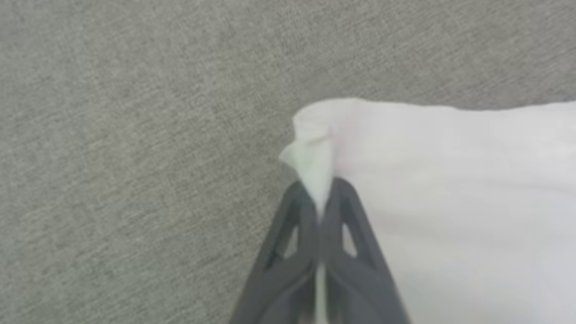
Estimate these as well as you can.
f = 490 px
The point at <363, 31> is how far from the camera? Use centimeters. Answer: Estimated at 18.0 centimeters.
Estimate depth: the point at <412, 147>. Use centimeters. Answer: Estimated at 15.5 centimeters.
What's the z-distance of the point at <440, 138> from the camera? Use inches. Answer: 6.1 inches from the camera.
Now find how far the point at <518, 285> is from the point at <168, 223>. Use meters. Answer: I get 0.112 meters.
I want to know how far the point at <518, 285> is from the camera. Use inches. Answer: The depth is 5.5 inches.
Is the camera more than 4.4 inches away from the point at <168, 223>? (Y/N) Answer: Y
